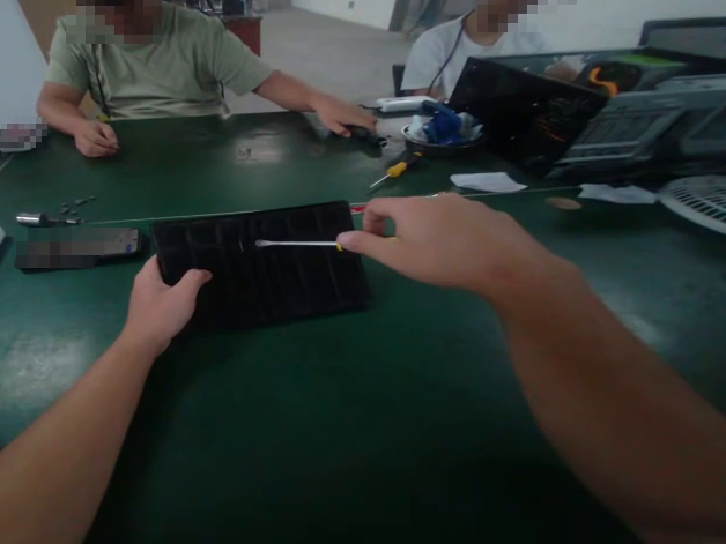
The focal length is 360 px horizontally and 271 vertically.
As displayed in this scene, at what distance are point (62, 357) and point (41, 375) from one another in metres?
0.029

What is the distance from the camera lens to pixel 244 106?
101.6 centimetres

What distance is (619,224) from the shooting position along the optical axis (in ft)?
2.401

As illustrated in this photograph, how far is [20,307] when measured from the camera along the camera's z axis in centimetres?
34.0

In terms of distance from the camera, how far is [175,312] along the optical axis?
0.307 meters

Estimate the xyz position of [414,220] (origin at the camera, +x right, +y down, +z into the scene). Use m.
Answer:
(0.033, -0.048, 0.275)

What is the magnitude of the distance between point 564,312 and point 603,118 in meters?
0.707

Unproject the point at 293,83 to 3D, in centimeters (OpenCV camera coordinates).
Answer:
(-17.0, -64.1, 89.3)

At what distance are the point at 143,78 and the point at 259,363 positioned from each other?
3.523ft

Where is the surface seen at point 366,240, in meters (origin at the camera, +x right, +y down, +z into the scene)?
(0.001, -0.034, 0.305)

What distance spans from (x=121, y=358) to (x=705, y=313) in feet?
2.152

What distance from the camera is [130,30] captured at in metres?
0.783

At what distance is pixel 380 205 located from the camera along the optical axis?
1.010ft

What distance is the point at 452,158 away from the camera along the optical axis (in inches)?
34.01

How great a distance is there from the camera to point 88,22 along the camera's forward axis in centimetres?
79.0

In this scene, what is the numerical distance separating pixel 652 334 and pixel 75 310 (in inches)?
26.33

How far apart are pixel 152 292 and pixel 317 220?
8.48 inches

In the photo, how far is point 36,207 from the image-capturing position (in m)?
0.484
